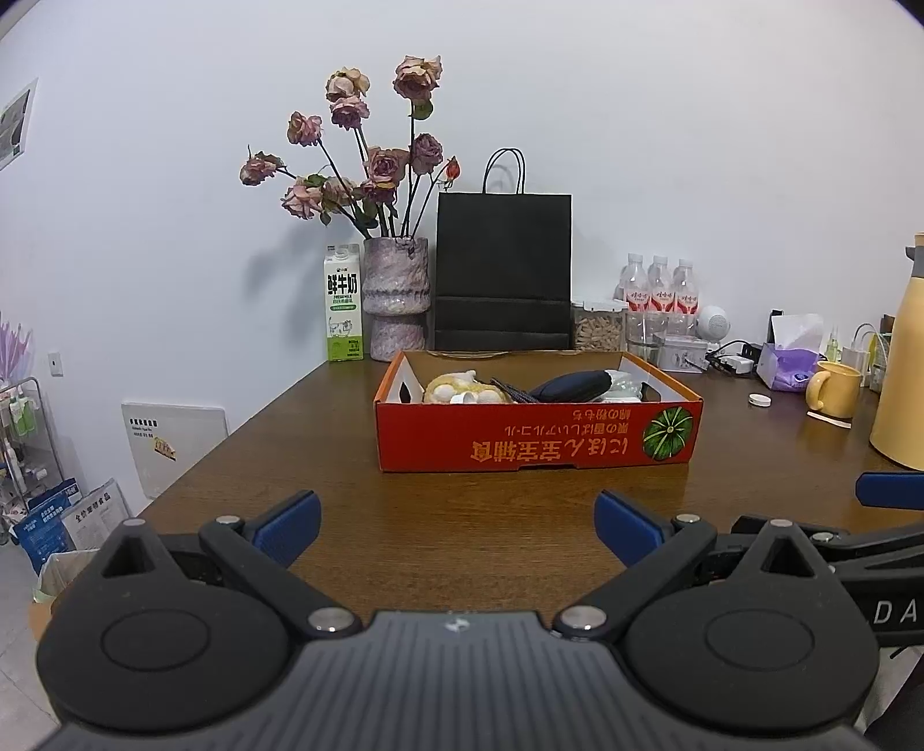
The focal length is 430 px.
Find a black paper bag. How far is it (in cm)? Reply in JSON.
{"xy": [503, 272], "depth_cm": 78.0}
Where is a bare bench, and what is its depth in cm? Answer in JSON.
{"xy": [462, 509], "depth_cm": 35.1}
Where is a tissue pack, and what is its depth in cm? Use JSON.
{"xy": [789, 361], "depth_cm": 65.0}
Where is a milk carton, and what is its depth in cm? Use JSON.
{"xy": [345, 304], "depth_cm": 82.7}
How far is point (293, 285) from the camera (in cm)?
92.0
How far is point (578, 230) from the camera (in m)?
0.848
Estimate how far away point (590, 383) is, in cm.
44.2
